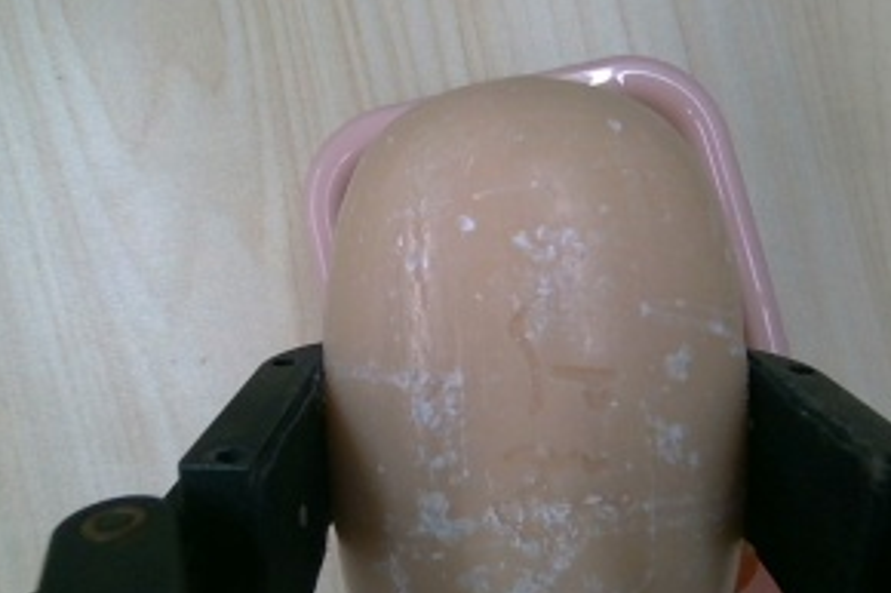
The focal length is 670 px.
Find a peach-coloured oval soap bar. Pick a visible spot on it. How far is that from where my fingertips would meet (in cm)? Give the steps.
Where the fingertips would meet: at (518, 379), depth ≈ 11.2 cm
Peach-coloured oval soap bar: at (536, 364), depth ≈ 6.9 cm
Forward = object depth − fingertip depth = 6.9 − 11.2 = -4.3 cm
Right of the fingertips ≈ -0.2 cm
Down from the fingertips ≈ -0.4 cm
Total distance = √(forward² + right² + down²) = √((-4.3)² + (-0.2)² + (-0.4)²) = 4.3 cm
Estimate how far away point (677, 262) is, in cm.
7.2
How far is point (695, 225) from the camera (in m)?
0.074
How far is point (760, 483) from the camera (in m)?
0.082
